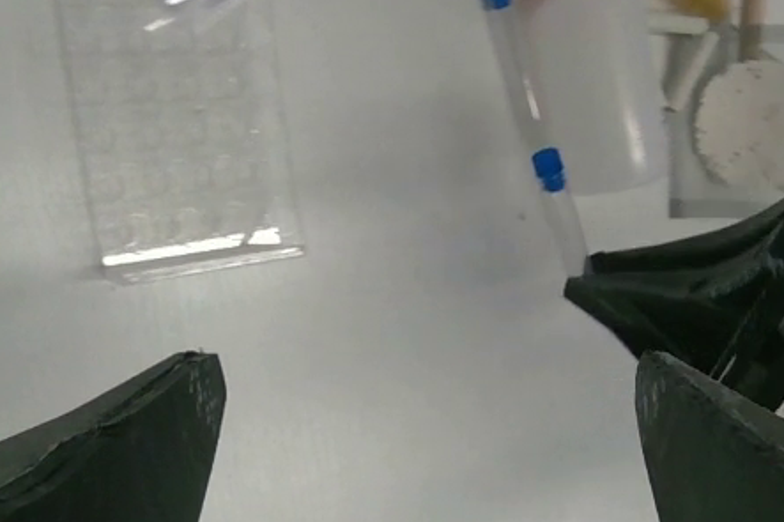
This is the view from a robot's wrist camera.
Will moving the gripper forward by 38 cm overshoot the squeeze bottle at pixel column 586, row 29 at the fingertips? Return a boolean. True
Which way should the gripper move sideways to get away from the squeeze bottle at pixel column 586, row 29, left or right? Left.
